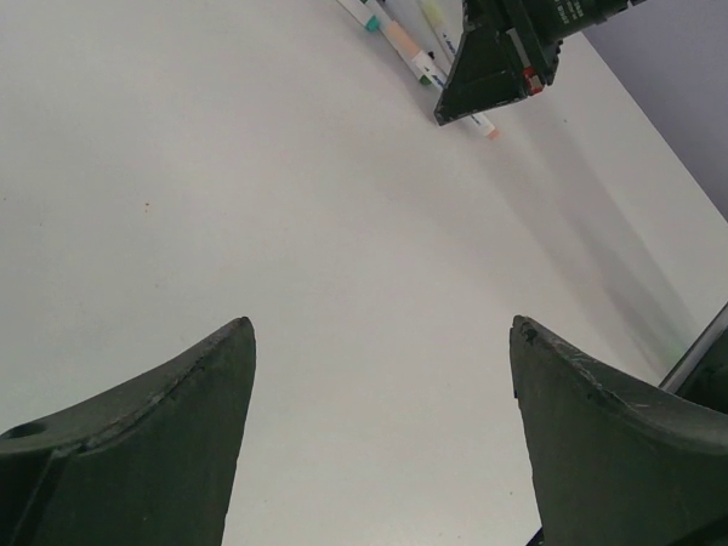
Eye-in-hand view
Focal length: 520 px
i need the depth for the spot at pixel (41, 132)
No need to be exact.
Answer: 29 centimetres
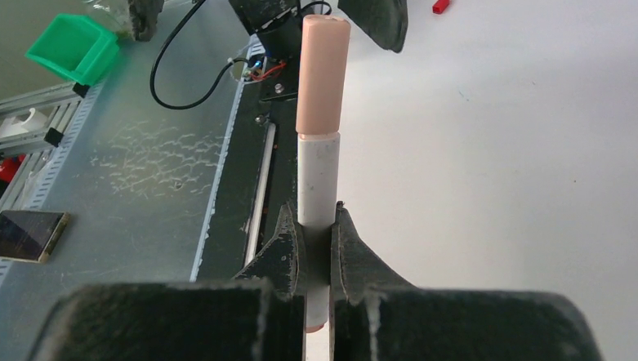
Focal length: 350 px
i need the depth for the spot at pixel (272, 126)
No need to be exact.
Answer: 49 centimetres
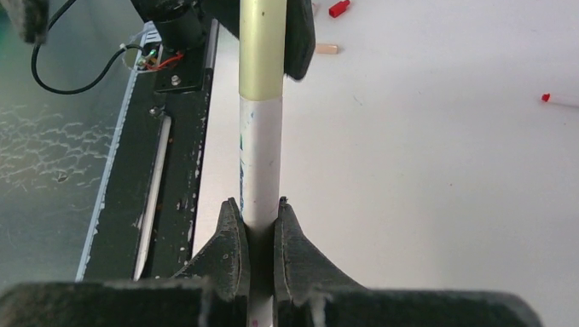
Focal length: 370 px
i need the depth for the spot at pixel (160, 242)
No need to be exact.
Answer: 40 centimetres
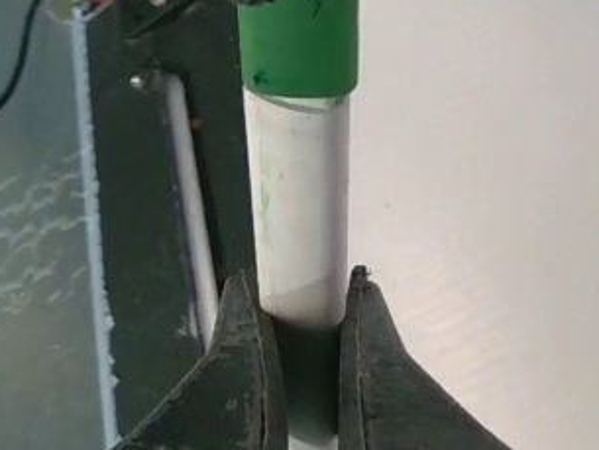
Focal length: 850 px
i need the depth for the spot at pixel (130, 303)
No need to be exact.
Answer: 45 centimetres
